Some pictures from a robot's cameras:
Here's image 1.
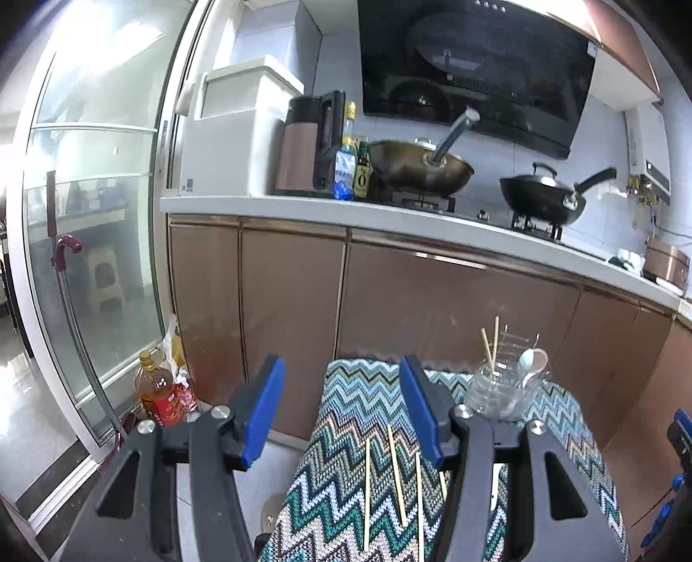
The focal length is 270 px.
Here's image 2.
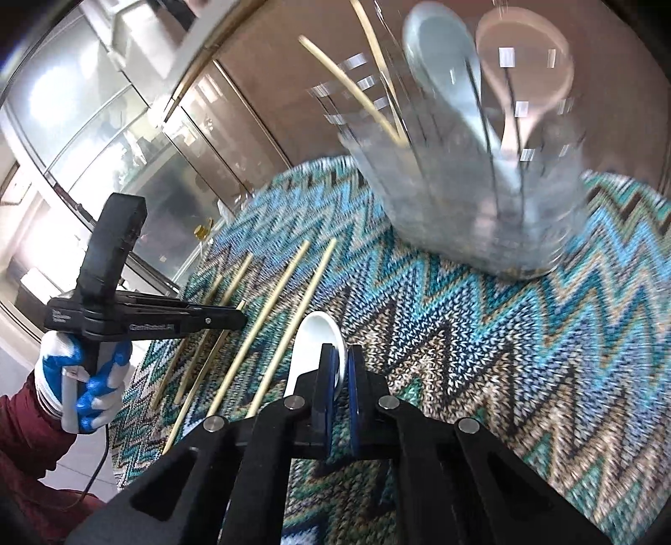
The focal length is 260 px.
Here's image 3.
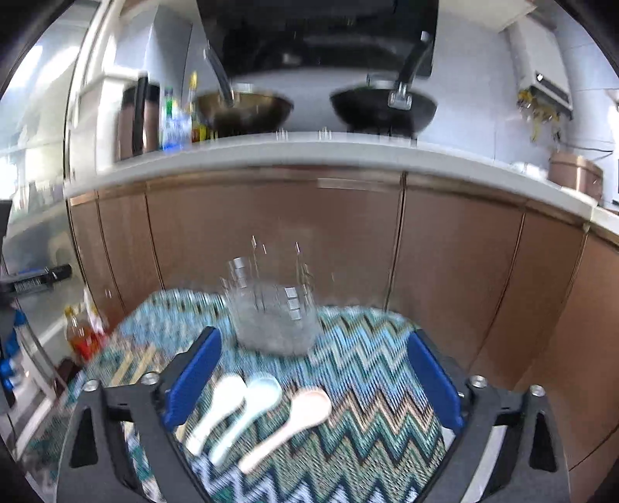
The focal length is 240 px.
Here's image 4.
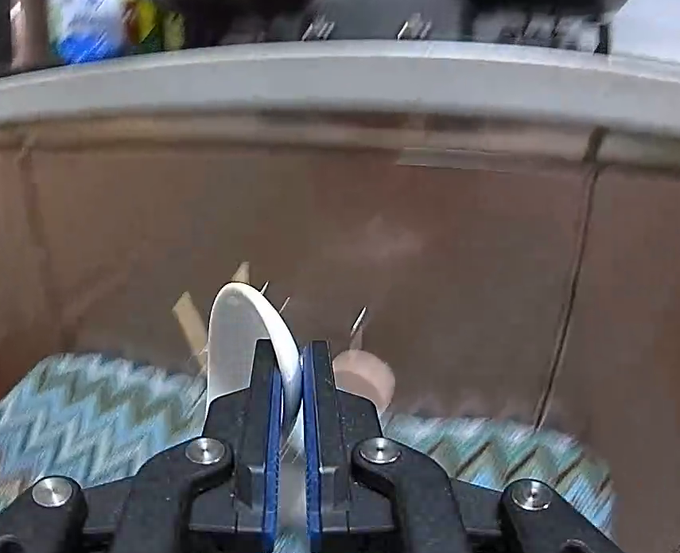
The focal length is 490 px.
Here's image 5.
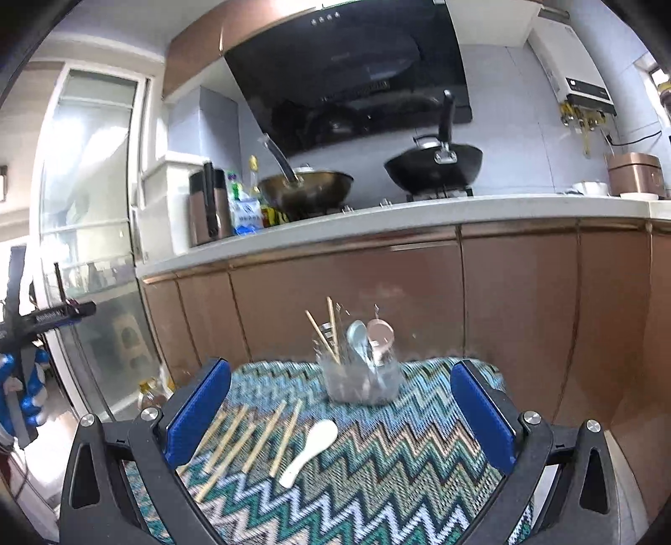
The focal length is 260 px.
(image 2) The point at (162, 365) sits 10.5 in from the camera.
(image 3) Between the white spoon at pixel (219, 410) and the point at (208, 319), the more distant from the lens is the point at (208, 319).
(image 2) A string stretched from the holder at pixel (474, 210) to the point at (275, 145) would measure 16.5 in.
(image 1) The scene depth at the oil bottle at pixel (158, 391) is 26.5 in.
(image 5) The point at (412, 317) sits 21.1 in from the camera.
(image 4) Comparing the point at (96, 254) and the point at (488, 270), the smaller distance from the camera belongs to the point at (488, 270).
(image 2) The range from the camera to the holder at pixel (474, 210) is 4.6 in.
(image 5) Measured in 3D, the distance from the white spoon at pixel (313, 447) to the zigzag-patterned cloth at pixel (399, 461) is 5.2 in.
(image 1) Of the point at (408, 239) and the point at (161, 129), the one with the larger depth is the point at (161, 129).
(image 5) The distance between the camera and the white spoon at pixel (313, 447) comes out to 13.3 in.
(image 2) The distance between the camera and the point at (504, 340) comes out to 4.9 in.
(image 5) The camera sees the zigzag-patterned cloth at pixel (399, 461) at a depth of 11.4 in.
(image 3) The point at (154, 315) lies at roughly 17.3 in from the camera.
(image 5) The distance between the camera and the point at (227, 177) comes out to 34.4 in.
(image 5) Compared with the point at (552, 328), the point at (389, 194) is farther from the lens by 23.3 in.
